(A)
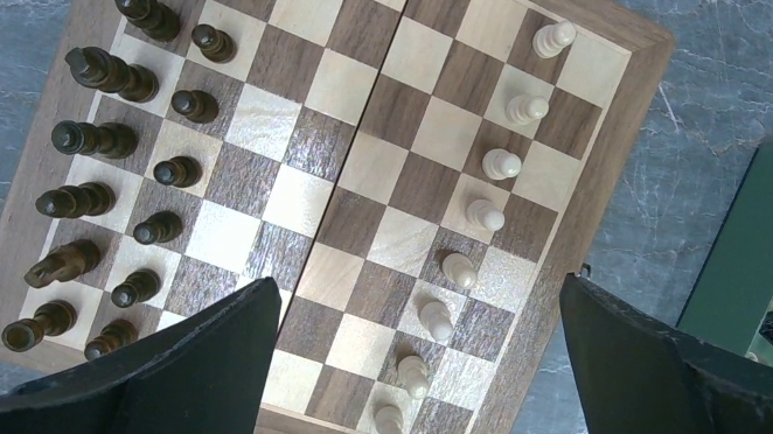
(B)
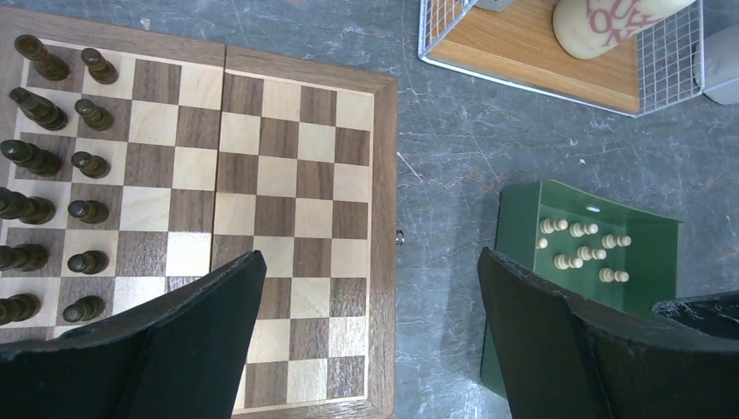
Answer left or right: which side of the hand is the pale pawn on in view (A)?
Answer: right
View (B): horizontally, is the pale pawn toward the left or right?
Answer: right
